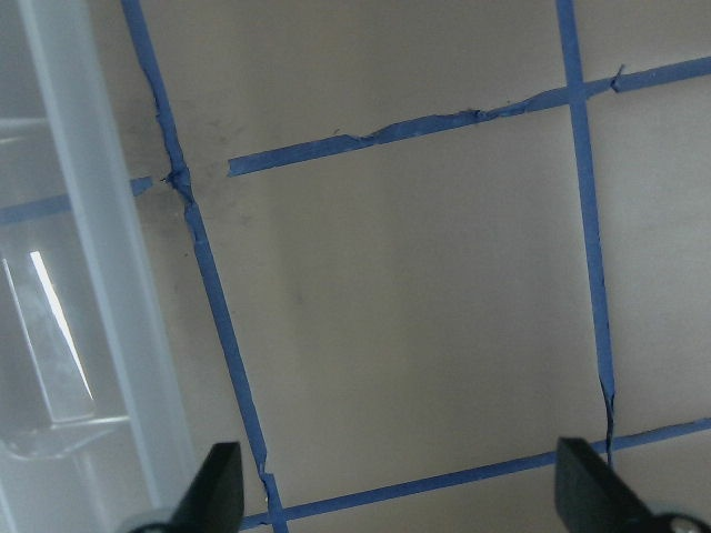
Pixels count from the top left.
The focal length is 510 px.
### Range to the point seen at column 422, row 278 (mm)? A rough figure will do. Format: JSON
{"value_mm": 326}

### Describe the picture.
A tan surface is marked with a rough grid of worn blue tape, with a clear plastic container at the left and dark gripper fingers at the bottom edge.

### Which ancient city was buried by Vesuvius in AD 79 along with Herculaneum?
Pompeii

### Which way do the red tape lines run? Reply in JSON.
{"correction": "The tape lines are blue, not red.", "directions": ["roughly up and down", "roughly side to side"]}

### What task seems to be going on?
It's unclear, as the gripper is just over a taped surface and isn't visibly holding anything.

